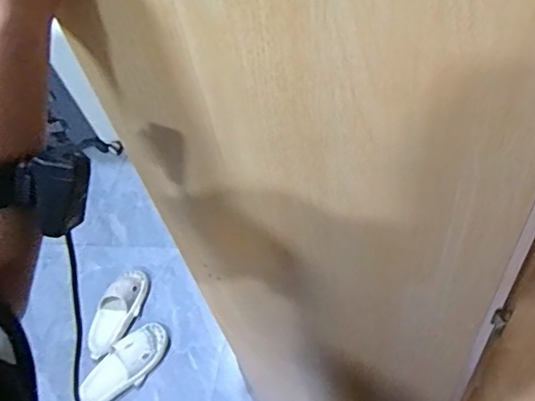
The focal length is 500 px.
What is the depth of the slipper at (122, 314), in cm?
160.1
